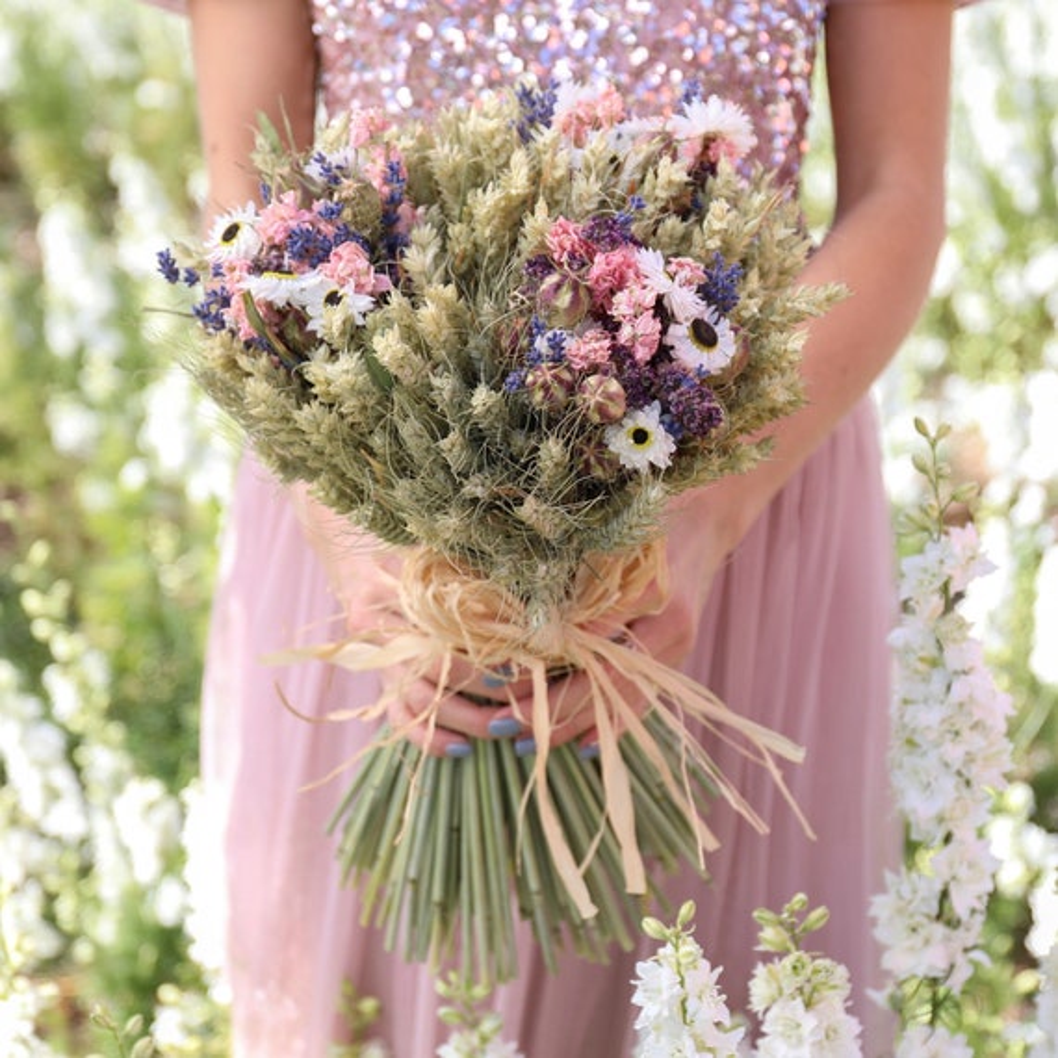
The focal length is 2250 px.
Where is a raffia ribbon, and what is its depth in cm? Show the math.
Pixel: (567, 646)
Opposite edges: (396, 587), (808, 825)
Size in the image = √((808 − 396)² + (825 − 587)²) = 476 px
Actual size ≈ 24.0 cm
Depth = focal length × actual size / size in the image = 2250 × 24.0 / 476 = 113.4 cm
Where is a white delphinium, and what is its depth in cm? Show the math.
Pixel: (938, 767)
Opposite edges: (932, 1051), (943, 427)
Size in the image = √((943 − 932)² + (1051 − 427)²) = 624 px
Actual size ≈ 32.3 cm
Depth = focal length × actual size / size in the image = 2250 × 32.3 / 624 = 116.5 cm
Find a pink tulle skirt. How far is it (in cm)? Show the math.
Pixel: (743, 652)
Opposite edges: (225, 858), (888, 685)
Size in the image = √((888 − 225)² + (858 − 685)²) = 685 px
Actual size ≈ 41.9 cm
Depth = focal length × actual size / size in the image = 2250 × 41.9 / 685 = 137.6 cm
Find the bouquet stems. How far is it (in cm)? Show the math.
Pixel: (500, 852)
Opposite edges: (340, 860), (693, 841)
Size in the image = √((693 − 340)² + (860 − 841)²) = 354 px
Actual size ≈ 18.9 cm
Depth = focal length × actual size / size in the image = 2250 × 18.9 / 354 = 120.1 cm
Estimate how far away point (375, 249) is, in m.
1.057
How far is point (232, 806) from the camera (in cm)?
141.5
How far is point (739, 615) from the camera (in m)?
1.334
